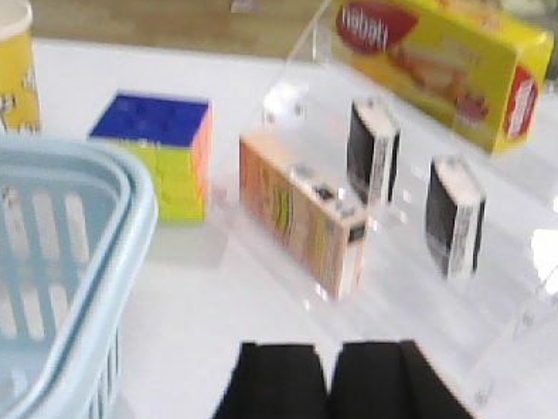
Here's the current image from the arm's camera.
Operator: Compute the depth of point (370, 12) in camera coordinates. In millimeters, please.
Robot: ~545mm
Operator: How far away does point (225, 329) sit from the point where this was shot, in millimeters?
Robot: ~546mm
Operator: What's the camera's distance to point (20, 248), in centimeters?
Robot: ~44.9cm
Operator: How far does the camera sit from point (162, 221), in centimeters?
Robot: ~64.3cm
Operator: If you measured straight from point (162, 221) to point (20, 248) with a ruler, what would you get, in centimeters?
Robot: ~20.3cm
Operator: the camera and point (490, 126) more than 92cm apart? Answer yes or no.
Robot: no
